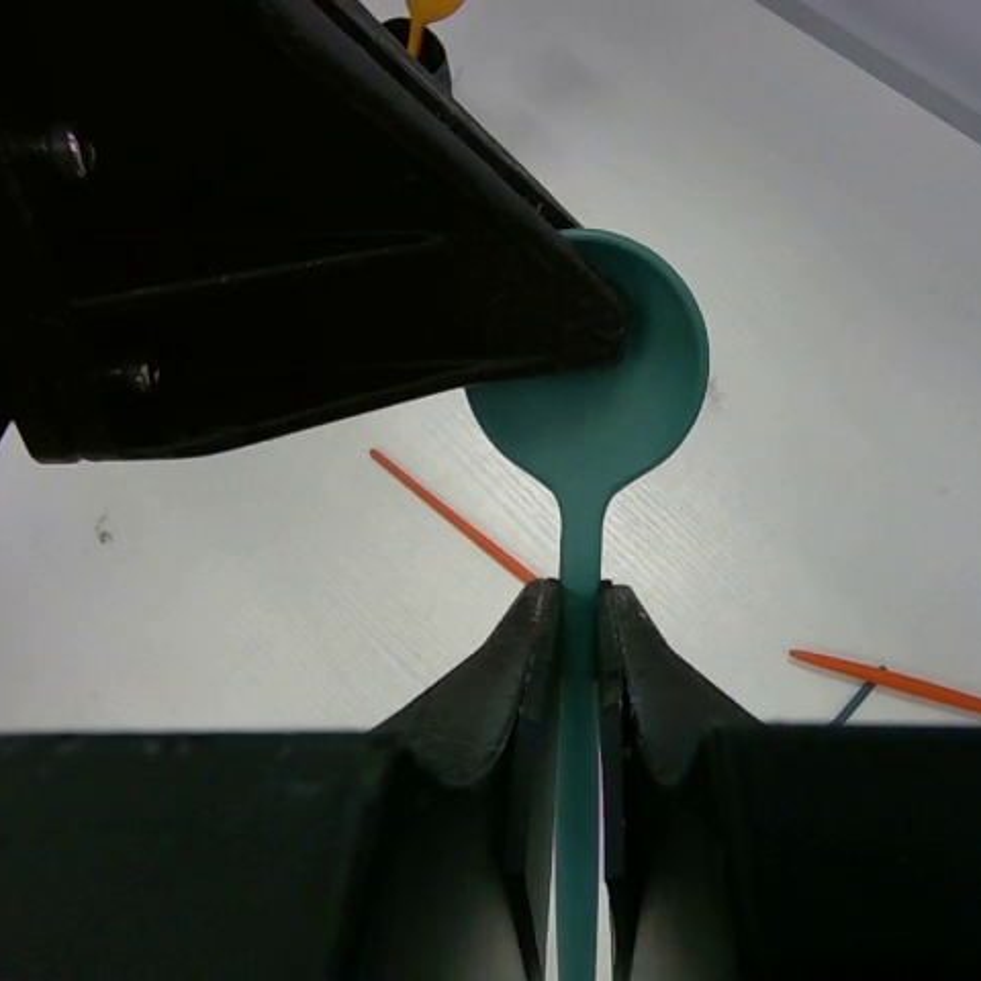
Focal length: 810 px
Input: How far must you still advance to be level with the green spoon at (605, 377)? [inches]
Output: 0.7
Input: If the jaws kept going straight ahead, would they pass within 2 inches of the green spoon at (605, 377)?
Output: yes
